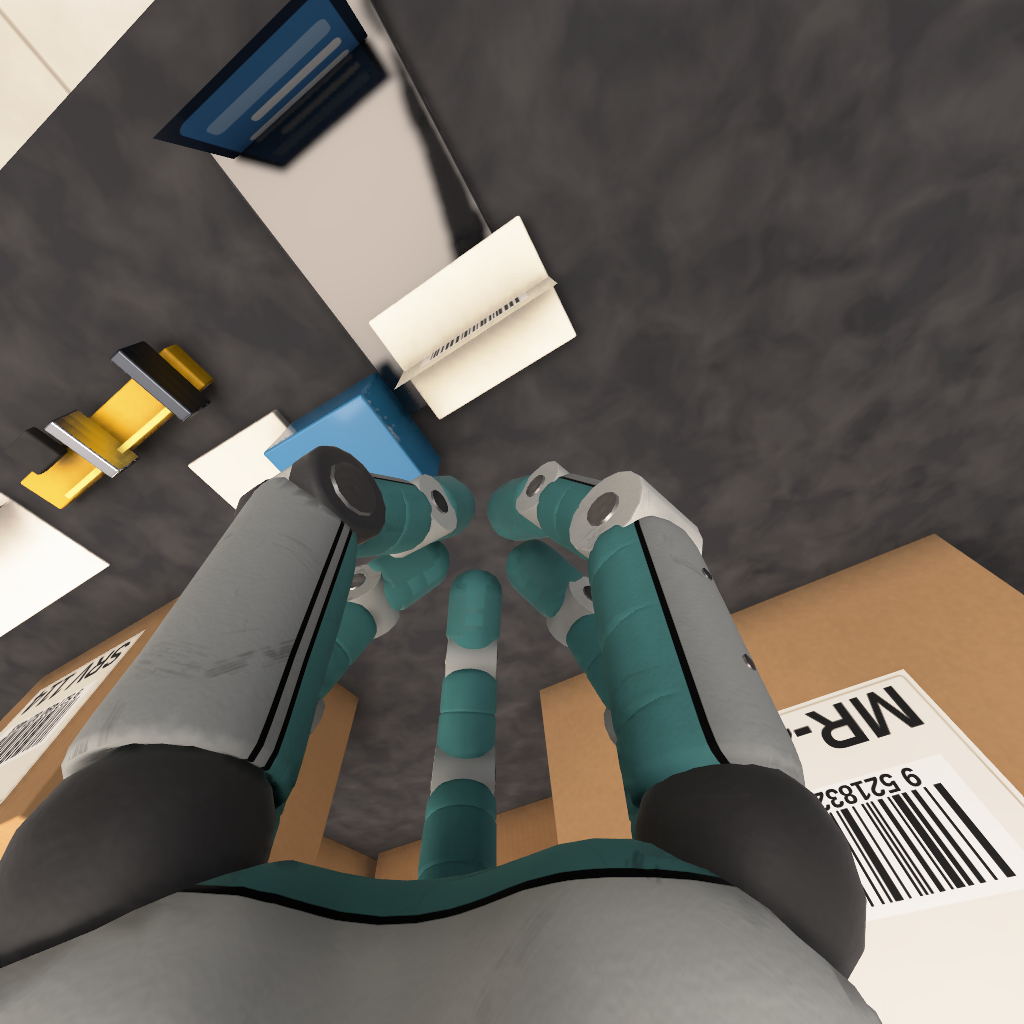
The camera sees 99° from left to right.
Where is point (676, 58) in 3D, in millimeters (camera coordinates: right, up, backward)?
(99, 272, -261)

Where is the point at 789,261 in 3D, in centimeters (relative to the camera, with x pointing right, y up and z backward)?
(20.7, 18.7, -32.5)

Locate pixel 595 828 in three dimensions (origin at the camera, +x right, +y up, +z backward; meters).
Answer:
(0.085, -0.324, -0.444)

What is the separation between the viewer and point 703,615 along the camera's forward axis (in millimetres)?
55

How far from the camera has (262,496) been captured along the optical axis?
66 mm

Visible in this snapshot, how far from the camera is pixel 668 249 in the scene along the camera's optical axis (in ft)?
1.037

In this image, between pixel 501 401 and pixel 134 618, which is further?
pixel 134 618

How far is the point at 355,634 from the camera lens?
4.61 inches

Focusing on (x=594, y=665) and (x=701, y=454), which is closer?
(x=594, y=665)

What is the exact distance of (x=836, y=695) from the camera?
41.9cm

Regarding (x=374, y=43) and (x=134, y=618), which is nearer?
(x=374, y=43)

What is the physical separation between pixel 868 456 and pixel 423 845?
50.3 centimetres

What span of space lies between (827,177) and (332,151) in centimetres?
32.9

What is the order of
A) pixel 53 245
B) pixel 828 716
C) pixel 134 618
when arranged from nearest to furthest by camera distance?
pixel 53 245 → pixel 828 716 → pixel 134 618

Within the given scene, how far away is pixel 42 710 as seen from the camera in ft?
1.396

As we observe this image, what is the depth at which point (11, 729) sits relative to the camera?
0.434 m

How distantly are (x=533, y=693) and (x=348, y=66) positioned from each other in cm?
63.4

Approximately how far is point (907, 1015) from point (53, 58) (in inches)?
61.84

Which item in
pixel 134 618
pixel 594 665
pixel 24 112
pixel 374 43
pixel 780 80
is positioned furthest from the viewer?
pixel 24 112

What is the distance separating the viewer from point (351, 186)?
11.01 inches

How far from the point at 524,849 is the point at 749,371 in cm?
80.5

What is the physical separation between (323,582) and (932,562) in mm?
621

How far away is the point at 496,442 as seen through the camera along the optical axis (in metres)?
0.393
